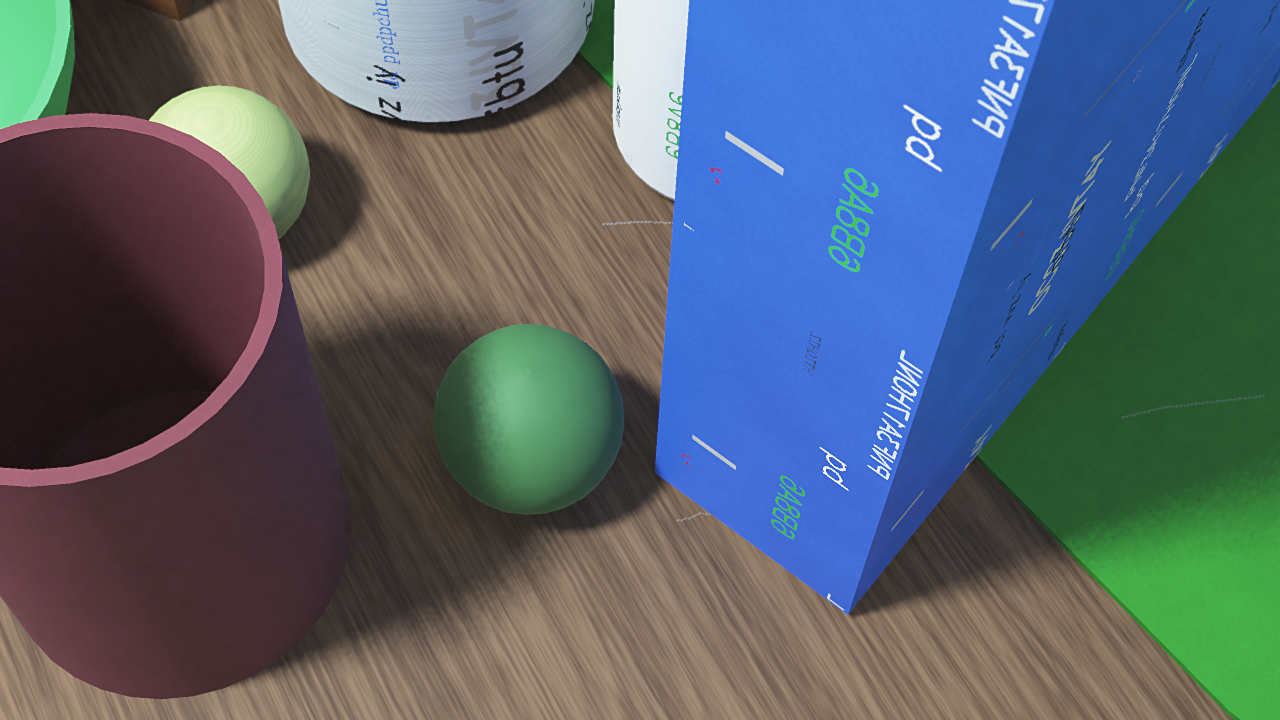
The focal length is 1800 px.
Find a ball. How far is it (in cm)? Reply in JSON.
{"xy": [528, 419], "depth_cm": 36.5}
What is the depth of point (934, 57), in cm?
23.6
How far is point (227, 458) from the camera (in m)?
0.306
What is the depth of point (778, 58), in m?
0.259
